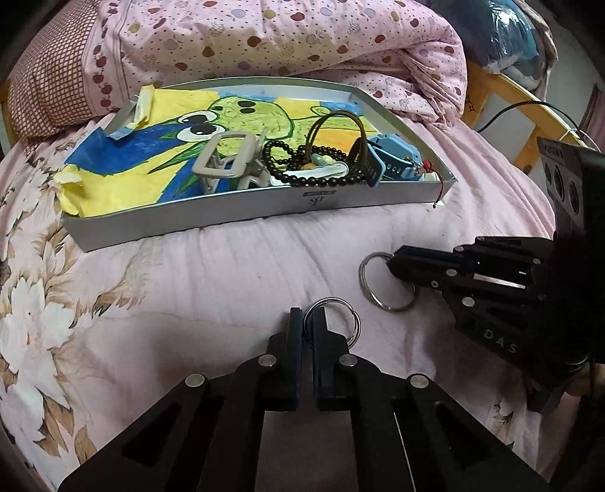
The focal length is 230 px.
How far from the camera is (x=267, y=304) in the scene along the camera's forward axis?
4.87 inches

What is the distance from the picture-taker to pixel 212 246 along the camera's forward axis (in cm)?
13.7

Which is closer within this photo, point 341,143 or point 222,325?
point 222,325

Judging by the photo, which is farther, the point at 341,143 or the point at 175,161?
the point at 341,143

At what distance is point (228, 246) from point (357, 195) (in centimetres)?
9.8

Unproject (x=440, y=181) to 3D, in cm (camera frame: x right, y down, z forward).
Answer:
(12.8, -6.9, 18.2)

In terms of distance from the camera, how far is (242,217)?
149 millimetres

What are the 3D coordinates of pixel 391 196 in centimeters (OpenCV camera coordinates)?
(7.4, -4.9, 18.0)

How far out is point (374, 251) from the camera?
15.9 cm

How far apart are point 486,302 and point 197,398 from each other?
13.3 cm

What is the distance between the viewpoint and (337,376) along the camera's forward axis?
0.07 meters

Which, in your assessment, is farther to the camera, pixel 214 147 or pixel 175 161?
pixel 175 161

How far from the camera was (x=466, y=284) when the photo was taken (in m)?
0.11

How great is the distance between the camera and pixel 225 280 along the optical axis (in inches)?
4.97

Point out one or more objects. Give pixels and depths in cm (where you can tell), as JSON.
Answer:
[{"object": "black bead bracelet", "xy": [303, 166]}, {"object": "bed", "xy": [235, 272], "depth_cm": 13.1}, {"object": "small ring", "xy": [333, 321]}, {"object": "grey clip", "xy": [223, 158]}, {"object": "tray", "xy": [265, 211], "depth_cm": 15.1}]

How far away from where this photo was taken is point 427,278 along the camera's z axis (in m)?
0.13

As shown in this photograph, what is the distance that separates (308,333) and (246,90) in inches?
12.88

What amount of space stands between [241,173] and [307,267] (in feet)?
0.24
